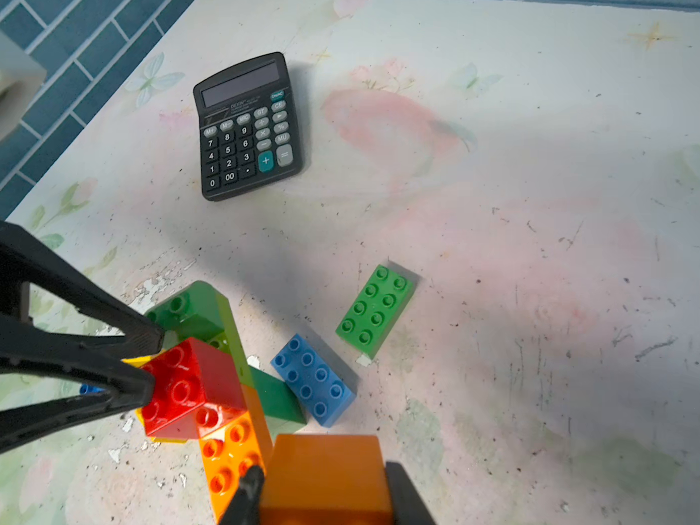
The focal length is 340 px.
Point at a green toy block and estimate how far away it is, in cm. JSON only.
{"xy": [377, 308], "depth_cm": 26.8}
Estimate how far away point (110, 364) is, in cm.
13.5
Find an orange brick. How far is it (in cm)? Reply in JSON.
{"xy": [327, 505], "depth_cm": 7.5}
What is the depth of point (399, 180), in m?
0.335
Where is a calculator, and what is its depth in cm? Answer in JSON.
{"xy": [246, 98], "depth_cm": 40.8}
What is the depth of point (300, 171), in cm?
37.8
